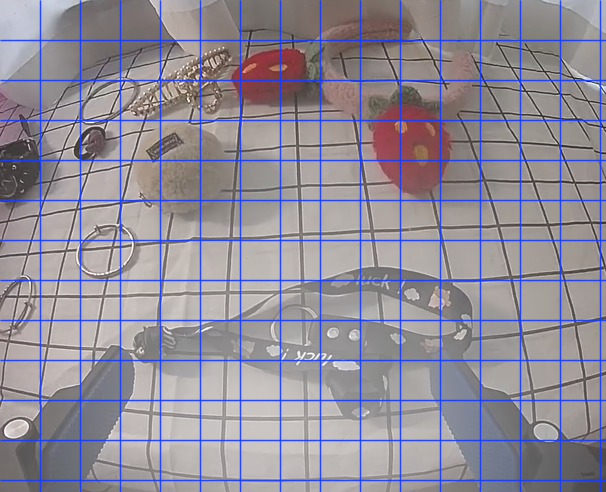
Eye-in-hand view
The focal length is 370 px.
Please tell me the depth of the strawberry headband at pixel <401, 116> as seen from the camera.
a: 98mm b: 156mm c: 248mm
c
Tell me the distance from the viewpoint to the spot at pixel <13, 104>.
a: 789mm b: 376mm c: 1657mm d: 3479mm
b
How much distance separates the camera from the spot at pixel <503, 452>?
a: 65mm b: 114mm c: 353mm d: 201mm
a
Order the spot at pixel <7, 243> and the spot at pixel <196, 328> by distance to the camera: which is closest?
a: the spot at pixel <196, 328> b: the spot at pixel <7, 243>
a
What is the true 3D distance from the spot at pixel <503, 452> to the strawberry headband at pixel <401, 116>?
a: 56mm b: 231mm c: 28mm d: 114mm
b
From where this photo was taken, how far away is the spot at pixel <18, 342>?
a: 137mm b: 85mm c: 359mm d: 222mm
d
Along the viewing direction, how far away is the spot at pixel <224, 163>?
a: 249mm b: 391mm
a
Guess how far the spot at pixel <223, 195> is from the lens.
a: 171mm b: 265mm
b
